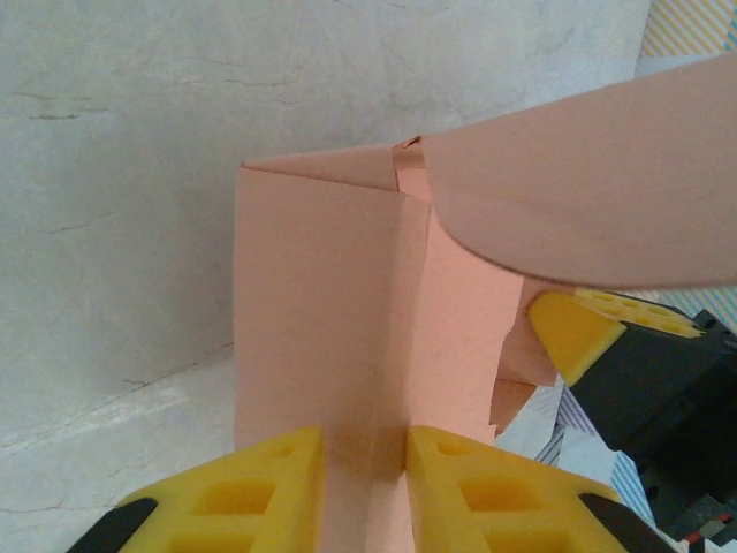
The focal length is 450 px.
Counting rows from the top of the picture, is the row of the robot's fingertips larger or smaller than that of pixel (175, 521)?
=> Smaller.
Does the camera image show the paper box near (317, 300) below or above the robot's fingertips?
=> Above.
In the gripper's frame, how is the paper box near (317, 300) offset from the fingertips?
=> Left by 1.0 centimetres, up by 2.9 centimetres and forward by 1.1 centimetres.
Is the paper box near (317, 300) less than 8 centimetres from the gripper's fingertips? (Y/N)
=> Y.
